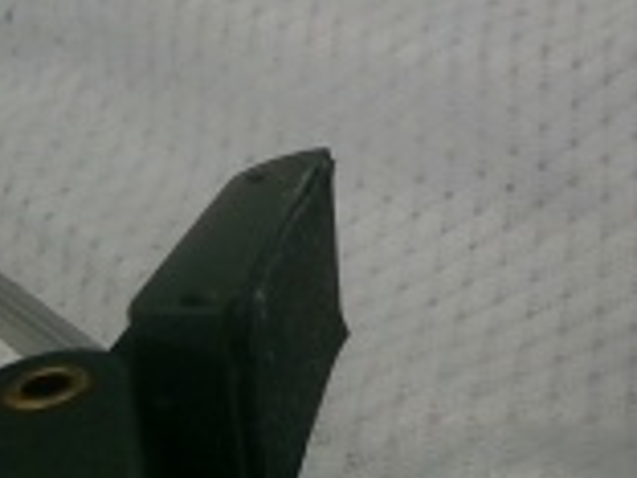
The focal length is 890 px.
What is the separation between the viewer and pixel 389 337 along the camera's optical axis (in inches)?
6.31

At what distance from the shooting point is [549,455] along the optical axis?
142 millimetres

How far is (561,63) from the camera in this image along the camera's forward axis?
17.4 centimetres

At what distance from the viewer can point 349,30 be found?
196 millimetres

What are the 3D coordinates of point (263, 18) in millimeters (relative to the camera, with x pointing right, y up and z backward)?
(-12, 50, -205)

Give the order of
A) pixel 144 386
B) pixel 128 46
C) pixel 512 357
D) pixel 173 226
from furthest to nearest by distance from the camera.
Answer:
pixel 128 46, pixel 173 226, pixel 512 357, pixel 144 386

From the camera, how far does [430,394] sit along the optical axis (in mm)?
153

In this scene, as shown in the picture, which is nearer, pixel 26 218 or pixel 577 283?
pixel 577 283

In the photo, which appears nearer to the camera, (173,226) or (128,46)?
(173,226)

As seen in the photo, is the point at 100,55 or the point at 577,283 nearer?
the point at 577,283

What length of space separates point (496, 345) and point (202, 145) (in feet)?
0.25

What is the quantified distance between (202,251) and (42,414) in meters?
0.02

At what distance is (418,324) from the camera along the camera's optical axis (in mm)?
159

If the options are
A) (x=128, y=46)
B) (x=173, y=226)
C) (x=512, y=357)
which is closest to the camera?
(x=512, y=357)

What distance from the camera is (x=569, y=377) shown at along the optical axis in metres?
0.15

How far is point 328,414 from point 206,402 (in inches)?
3.38

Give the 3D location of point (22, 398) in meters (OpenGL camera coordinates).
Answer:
(-0.022, -0.012, -0.074)

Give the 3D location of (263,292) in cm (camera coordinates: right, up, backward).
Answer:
(-0.4, -0.4, -7.9)

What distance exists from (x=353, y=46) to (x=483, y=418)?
0.09 metres

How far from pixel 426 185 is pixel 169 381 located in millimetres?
105

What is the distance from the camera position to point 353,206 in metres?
0.18

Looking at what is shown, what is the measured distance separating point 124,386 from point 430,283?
96mm

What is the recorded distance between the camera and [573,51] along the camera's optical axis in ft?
0.57
